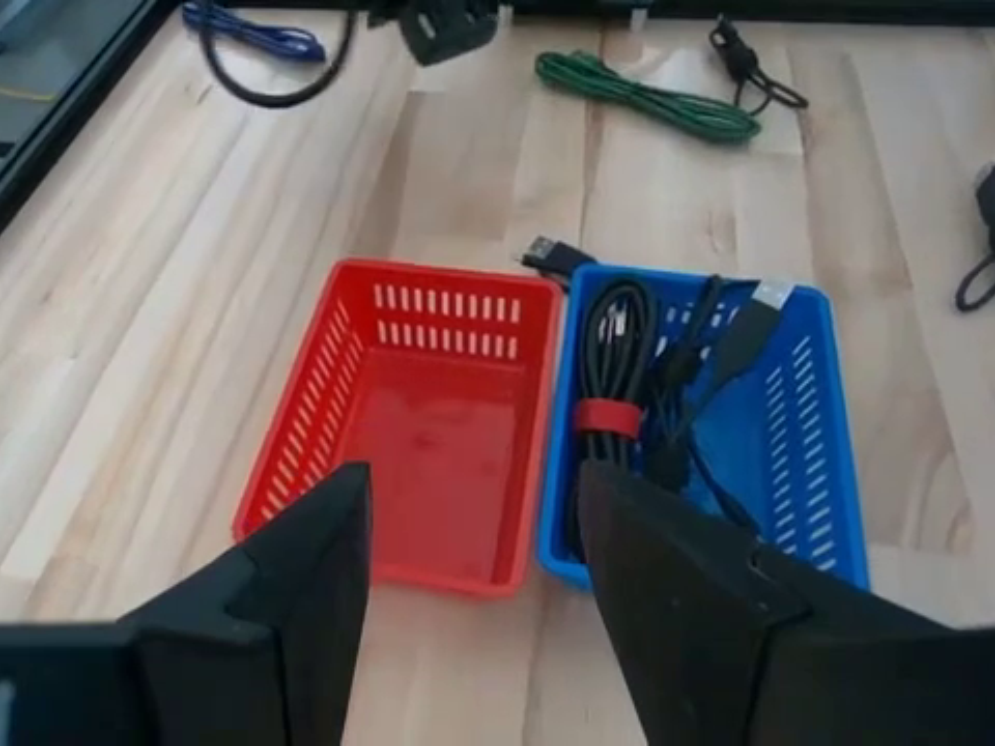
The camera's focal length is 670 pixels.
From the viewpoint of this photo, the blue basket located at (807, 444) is 285 mm away.
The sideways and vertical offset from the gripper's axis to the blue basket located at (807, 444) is 155 mm right and 68 mm down.
